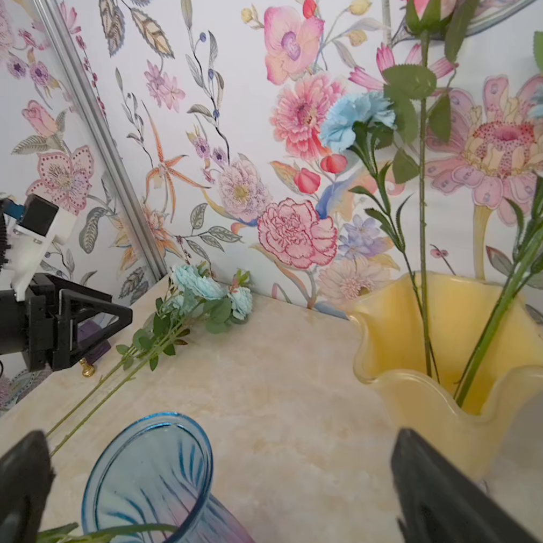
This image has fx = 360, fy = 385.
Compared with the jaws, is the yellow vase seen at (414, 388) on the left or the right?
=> right
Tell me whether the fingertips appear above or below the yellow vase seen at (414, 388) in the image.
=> below
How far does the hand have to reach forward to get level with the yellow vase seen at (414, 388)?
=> about 13.1 cm
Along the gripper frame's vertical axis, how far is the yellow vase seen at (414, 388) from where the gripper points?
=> down 11.2 cm
